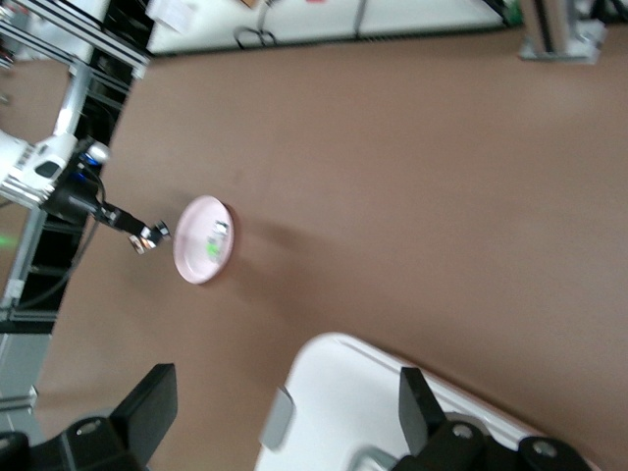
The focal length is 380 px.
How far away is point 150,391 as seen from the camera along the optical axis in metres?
0.127

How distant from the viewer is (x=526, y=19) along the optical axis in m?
0.430

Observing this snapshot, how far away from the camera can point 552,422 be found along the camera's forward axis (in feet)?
1.284

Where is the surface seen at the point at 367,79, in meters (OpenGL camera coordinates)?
(0.086, 0.266, -0.640)

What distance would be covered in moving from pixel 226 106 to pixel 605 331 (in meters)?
0.815

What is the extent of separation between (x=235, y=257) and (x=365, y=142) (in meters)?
0.340

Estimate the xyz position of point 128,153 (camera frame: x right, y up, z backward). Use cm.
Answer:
(-57.8, 25.6, -115.8)

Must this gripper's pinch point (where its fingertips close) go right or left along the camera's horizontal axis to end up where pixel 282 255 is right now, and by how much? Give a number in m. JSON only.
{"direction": "left", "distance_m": 0.051}

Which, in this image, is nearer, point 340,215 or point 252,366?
point 340,215

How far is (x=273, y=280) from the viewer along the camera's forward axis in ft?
2.230

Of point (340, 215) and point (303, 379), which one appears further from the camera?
point (340, 215)

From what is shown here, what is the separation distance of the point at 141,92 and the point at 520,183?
114.8cm

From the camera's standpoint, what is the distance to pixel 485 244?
47.1 centimetres

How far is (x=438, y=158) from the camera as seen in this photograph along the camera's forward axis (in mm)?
533

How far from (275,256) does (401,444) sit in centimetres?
40.8

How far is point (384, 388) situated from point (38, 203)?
53.5 cm

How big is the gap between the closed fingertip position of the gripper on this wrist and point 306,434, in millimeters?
283

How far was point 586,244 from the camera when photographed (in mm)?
406

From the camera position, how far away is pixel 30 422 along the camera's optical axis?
1207mm

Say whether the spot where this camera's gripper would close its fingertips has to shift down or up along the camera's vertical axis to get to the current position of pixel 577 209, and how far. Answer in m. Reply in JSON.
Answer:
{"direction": "up", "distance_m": 0.090}

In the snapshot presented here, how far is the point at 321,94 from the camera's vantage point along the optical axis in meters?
0.699

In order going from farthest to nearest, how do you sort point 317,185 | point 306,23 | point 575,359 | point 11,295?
point 11,295 → point 306,23 → point 317,185 → point 575,359

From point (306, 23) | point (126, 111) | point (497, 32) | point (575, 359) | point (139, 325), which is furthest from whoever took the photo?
point (126, 111)

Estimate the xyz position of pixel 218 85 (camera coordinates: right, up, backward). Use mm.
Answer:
(-239, 368, -921)

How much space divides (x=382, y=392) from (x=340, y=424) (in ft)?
0.186

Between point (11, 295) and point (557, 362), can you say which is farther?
point (11, 295)

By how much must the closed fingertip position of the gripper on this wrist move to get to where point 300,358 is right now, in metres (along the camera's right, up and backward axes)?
(-0.007, -0.079, -0.269)
